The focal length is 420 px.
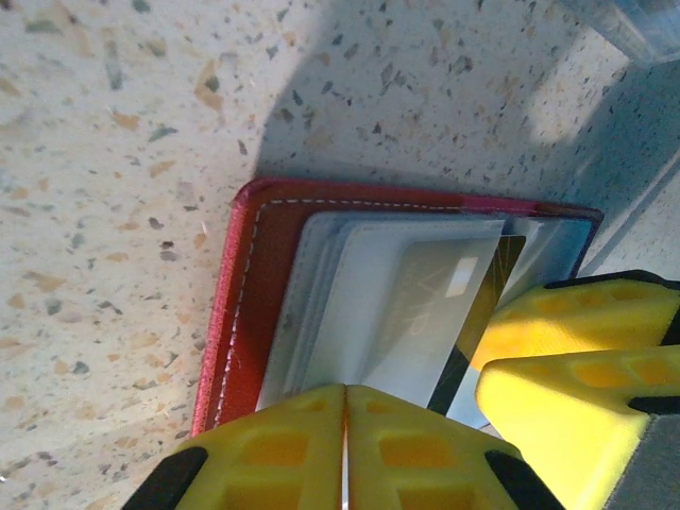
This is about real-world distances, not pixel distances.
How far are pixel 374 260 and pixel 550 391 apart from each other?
5.9 cm

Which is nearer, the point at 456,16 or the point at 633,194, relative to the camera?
the point at 456,16

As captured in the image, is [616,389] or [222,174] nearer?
[222,174]

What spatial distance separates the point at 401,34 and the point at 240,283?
51 millimetres

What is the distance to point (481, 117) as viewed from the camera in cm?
9.6

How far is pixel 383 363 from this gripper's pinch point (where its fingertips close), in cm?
1.5

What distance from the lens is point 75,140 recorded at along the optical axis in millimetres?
50

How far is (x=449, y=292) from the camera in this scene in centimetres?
10.7

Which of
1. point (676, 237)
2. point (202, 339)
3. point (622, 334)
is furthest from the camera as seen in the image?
point (676, 237)

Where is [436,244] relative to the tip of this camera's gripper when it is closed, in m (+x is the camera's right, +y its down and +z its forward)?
(0.020, -0.036, 0.000)

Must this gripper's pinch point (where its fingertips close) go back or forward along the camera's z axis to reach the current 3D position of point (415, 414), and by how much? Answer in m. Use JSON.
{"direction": "back", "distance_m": 0.020}

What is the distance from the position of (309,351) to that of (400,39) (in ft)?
0.198

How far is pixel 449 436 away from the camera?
0.219 ft

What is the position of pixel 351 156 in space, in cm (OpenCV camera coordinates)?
(0.2, -1.8, 7.8)

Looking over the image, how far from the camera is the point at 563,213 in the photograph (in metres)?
0.139

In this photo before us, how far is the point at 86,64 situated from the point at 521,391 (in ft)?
0.373

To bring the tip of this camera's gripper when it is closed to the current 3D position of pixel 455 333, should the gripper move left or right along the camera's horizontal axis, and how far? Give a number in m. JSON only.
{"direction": "right", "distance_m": 0.032}

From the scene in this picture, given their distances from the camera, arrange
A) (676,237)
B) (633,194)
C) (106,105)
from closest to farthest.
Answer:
1. (106,105)
2. (633,194)
3. (676,237)

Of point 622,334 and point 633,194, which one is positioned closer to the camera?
point 622,334

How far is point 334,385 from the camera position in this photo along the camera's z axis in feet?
0.285

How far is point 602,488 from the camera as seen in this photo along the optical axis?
0.314 ft

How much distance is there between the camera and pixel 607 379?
0.335 ft

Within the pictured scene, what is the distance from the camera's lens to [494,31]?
0.280 feet

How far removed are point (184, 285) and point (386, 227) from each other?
0.038 m

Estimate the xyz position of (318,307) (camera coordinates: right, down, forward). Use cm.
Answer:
(-0.4, 1.0, 8.0)

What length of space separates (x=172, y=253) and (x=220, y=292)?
0.035ft

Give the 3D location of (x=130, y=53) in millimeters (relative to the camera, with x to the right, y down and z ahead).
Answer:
(-25, -24, 50)
